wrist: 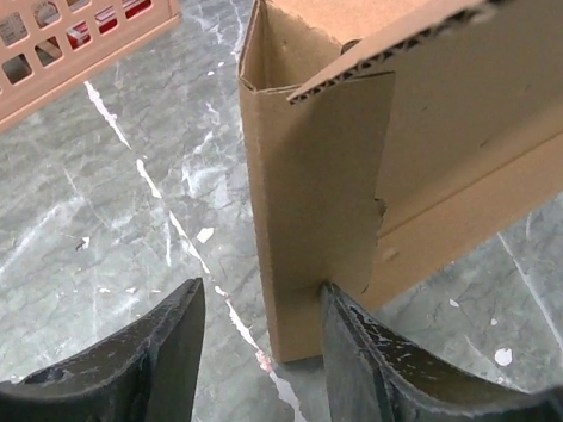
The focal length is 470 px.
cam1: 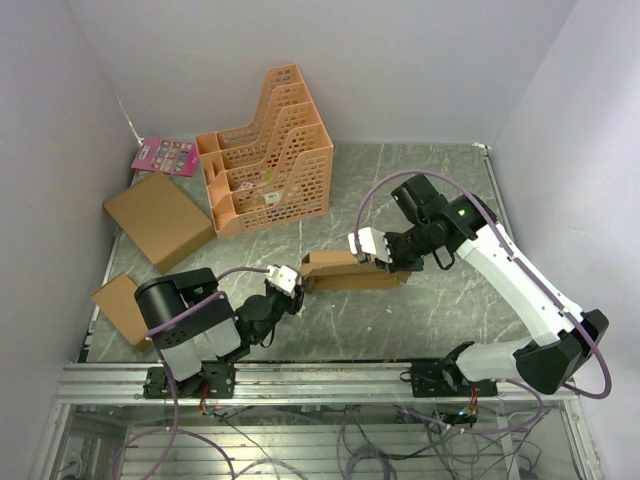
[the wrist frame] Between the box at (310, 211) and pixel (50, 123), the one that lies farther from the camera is pixel (50, 123).
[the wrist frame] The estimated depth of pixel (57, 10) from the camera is 0.260 metres.
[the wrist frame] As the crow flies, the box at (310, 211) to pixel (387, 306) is 0.104 metres.
